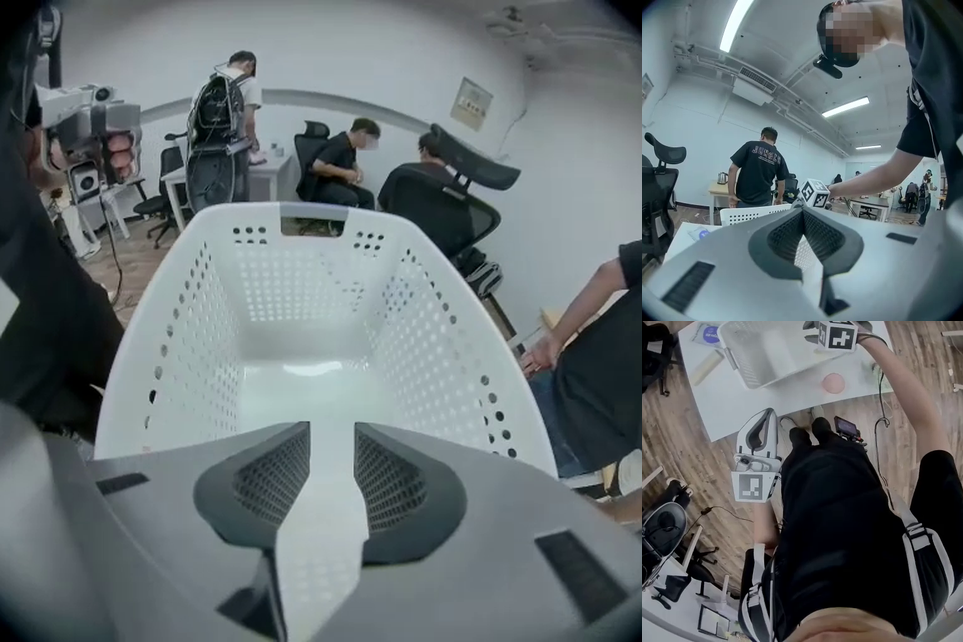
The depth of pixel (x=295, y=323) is 32cm.
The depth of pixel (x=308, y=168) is 148cm.
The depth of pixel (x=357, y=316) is 33cm.
